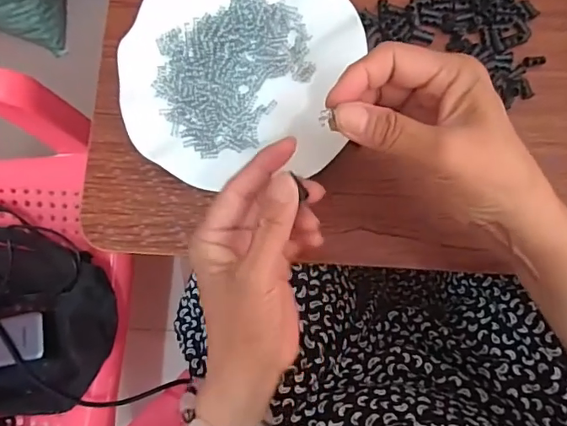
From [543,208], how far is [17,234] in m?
0.568

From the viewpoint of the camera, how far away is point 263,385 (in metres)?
0.290

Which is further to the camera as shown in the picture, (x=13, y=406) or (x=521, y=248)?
(x=13, y=406)

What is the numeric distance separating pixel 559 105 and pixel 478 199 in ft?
0.647

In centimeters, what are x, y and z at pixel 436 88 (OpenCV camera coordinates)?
(8.3, -6.7, 25.8)

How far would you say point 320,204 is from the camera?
370mm

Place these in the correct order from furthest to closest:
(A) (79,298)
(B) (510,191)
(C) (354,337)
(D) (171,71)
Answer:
1. (A) (79,298)
2. (C) (354,337)
3. (D) (171,71)
4. (B) (510,191)

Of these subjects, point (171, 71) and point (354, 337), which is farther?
point (354, 337)

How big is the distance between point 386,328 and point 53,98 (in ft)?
1.392

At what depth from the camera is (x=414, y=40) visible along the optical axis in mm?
387

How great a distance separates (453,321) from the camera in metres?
0.531

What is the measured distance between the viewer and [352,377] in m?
0.467

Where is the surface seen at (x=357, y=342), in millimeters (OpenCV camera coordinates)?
(75, 130, 495)

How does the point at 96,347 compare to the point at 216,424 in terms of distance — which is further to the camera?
the point at 96,347

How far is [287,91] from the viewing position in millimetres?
383

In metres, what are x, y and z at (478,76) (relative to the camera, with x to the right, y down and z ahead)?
(0.102, -0.071, 0.249)

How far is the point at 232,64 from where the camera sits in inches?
14.95

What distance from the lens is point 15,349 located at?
21.25 inches

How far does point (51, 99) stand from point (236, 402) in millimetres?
376

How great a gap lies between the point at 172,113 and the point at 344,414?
0.285 meters

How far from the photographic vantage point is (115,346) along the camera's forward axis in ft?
1.952

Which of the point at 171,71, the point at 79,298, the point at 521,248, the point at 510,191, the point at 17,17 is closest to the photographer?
the point at 510,191

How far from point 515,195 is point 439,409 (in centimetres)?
24.8
